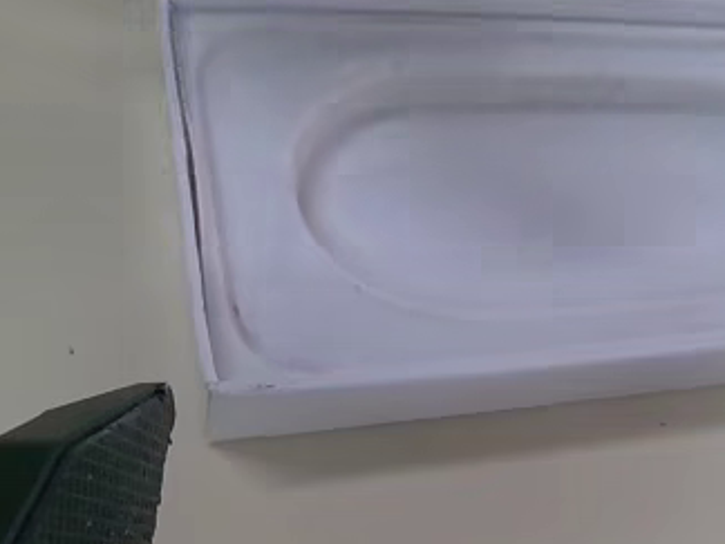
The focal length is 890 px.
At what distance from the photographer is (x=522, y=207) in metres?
0.202

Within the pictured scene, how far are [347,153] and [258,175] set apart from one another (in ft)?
0.072

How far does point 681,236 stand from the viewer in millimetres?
207

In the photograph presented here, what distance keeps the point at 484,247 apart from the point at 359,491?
63 millimetres

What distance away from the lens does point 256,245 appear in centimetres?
18.3

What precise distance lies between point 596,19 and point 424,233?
85 mm

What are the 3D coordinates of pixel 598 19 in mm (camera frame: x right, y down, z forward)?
(61, -65, 233)

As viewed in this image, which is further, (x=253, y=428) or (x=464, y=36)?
(x=464, y=36)

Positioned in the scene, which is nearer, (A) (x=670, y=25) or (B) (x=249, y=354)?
(B) (x=249, y=354)

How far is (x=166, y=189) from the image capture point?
192 mm

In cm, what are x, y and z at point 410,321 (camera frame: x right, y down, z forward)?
(1.0, 1.0, 17.9)

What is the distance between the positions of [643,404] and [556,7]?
0.352ft

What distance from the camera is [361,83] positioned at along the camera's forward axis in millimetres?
208

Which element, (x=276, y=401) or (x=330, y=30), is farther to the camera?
(x=330, y=30)

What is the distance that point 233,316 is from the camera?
17.2 centimetres

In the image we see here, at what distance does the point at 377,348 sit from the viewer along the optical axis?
17.5 cm

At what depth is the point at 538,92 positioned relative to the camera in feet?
0.724

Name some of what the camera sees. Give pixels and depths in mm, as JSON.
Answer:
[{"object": "white box", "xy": [587, 368], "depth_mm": 172}]
